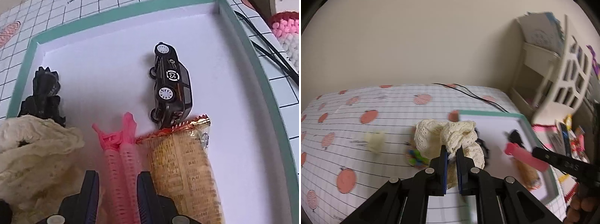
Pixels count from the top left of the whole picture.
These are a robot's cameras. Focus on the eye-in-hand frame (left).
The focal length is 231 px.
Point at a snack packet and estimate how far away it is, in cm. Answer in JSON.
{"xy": [186, 182], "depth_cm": 13.0}
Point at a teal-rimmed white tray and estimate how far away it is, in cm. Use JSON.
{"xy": [126, 10], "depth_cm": 23.2}
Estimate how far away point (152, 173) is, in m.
0.144
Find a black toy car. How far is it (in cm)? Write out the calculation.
Position in the image: (171, 85)
Edge pixels: (153, 85), (190, 85)
Apparent span = 190 - 153 = 37 px
Real span ≈ 2.8 cm
Distance = focal length · real span / apparent span = 231 · 2.8 / 37 = 17.5 cm
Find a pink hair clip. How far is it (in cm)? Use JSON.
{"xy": [126, 190], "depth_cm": 14.3}
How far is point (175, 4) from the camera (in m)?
0.220
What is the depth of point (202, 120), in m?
0.155
